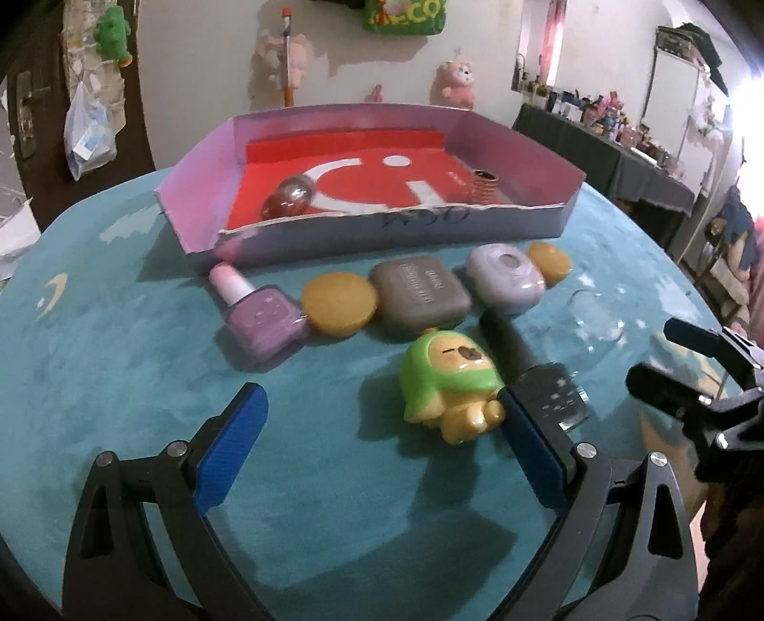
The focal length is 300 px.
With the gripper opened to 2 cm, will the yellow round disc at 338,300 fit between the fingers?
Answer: no
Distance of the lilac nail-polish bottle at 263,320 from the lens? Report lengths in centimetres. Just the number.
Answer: 13.1
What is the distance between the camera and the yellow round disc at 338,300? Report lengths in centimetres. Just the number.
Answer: 14.5
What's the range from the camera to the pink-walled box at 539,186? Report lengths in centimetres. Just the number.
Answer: 24.8
